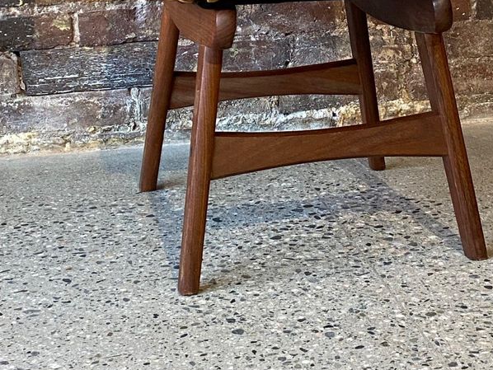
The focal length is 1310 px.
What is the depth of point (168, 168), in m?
1.970
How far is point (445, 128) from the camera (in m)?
1.618
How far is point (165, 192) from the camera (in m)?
1.875
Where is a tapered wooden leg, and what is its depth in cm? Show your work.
Pixel: (200, 168)
Edge pixels: (188, 294), (210, 49)
Span in pixels = √((210 − 188)² + (294 − 49)²) = 246 px
True span ≈ 29.3 cm
Depth = focal length × true span ÷ span in pixels = 1310 × 29.3 ÷ 246 = 156.0 cm
